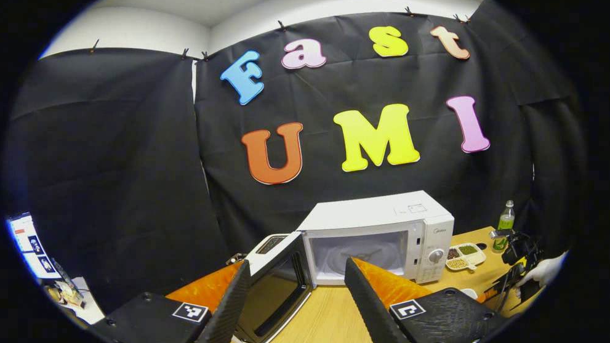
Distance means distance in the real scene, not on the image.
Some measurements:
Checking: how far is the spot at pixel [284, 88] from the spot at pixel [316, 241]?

30.1 inches

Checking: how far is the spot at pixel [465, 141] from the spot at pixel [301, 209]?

32.3 inches

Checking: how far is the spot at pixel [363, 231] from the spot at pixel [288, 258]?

7.3 inches

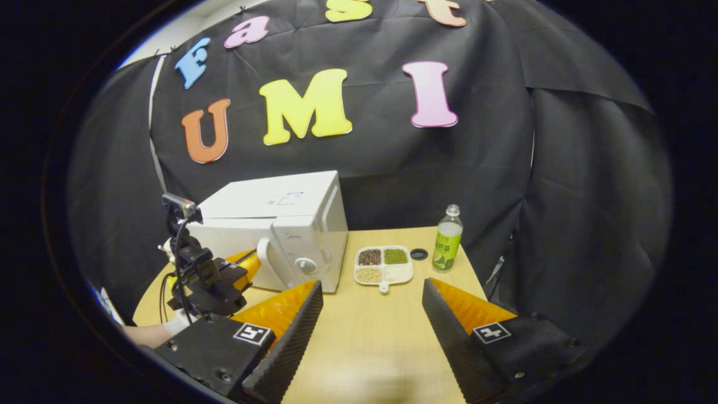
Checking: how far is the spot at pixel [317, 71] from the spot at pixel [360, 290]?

33.5 inches

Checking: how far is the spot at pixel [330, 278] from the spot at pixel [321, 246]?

4.3 inches

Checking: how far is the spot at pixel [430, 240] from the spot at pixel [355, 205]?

13.3 inches

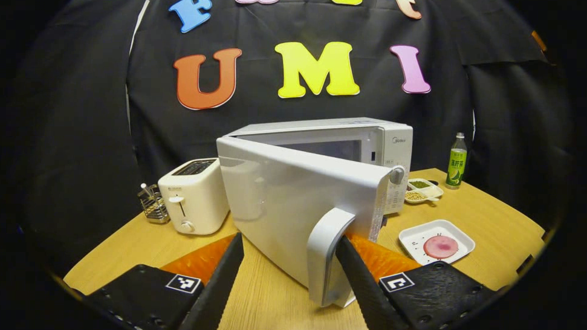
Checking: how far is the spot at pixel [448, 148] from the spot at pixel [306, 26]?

36.8 inches

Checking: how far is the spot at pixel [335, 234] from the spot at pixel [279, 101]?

27.2 inches

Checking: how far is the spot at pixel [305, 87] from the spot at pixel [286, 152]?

24.4 inches

